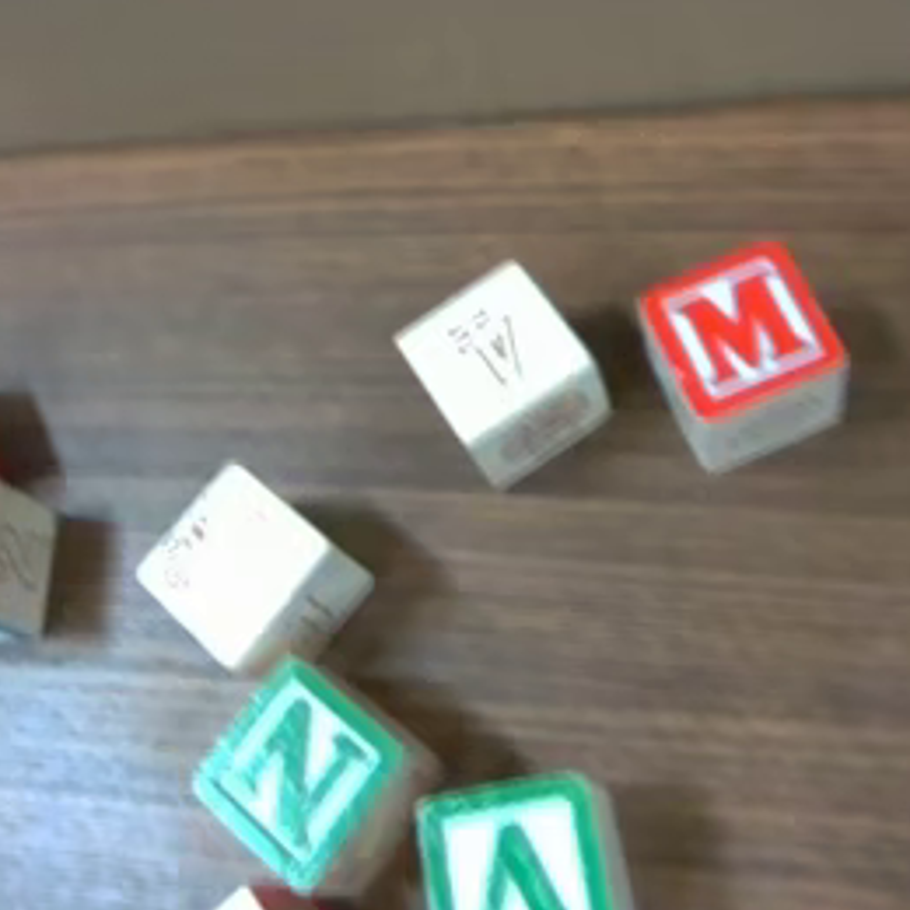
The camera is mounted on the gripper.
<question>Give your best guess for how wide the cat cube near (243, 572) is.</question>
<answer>Approximately 4.0 cm</answer>
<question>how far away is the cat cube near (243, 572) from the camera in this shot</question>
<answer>Approximately 22.1 cm</answer>
